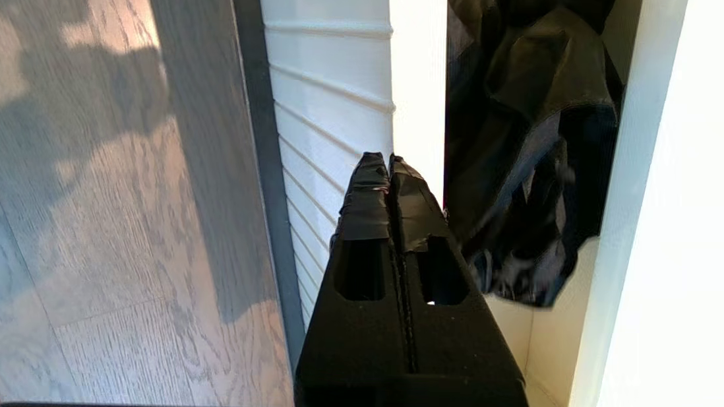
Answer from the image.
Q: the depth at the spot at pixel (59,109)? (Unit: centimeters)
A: Approx. 43.0 centimetres
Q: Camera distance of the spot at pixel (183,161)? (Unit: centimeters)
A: Approx. 50.4 centimetres
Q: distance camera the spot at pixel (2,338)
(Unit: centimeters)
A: Approx. 48.4 centimetres
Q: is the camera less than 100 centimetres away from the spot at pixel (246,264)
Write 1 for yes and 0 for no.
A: 1
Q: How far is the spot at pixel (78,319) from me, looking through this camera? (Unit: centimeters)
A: Approx. 51.6 centimetres
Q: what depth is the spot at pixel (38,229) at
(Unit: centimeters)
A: Approx. 46.1 centimetres
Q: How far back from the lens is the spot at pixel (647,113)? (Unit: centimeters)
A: Approx. 18.2 centimetres
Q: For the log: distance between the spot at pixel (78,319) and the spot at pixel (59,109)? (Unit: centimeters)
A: Approx. 26.1 centimetres
